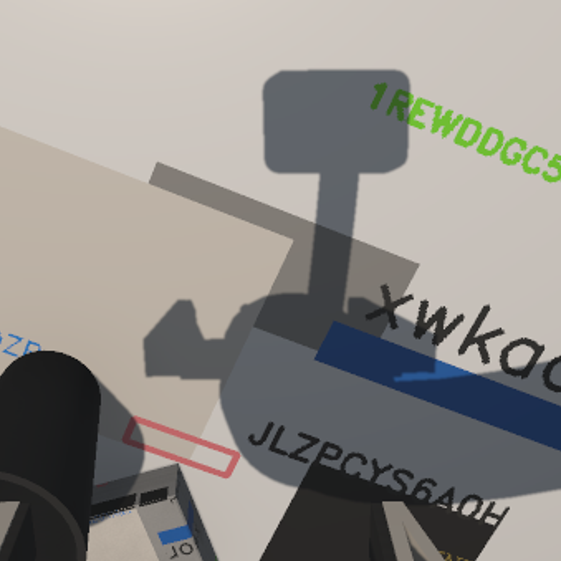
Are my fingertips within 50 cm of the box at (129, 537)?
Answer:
yes
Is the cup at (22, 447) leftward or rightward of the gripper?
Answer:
left
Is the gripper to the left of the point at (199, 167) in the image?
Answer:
no
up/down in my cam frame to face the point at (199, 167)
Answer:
up
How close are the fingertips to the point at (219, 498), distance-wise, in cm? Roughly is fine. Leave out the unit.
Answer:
24
